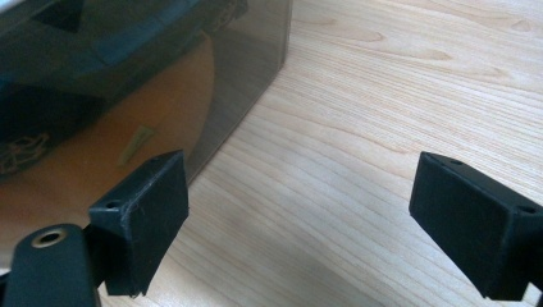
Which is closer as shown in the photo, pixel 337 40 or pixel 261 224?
pixel 261 224

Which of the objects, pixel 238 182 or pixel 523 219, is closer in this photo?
pixel 523 219

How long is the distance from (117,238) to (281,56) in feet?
0.551

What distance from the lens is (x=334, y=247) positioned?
0.466 ft

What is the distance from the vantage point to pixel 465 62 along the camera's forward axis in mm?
199

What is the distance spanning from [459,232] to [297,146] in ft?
0.348

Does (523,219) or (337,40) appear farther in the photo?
(337,40)

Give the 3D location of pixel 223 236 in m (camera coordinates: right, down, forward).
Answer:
(-0.026, 0.045, 0.149)

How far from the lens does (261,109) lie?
191 mm

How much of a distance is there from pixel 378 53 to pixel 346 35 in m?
0.031

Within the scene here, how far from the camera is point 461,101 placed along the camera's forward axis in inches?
7.17

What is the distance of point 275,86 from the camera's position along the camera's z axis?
201 millimetres

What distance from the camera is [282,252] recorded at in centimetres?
14.3

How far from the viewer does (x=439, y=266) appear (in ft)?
0.440

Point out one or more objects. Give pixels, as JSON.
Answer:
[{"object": "box wall", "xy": [146, 77]}]

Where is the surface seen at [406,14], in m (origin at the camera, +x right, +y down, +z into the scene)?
(0.113, -0.116, 0.231)

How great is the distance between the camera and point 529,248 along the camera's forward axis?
0.064m

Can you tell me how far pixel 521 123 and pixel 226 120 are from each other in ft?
0.597
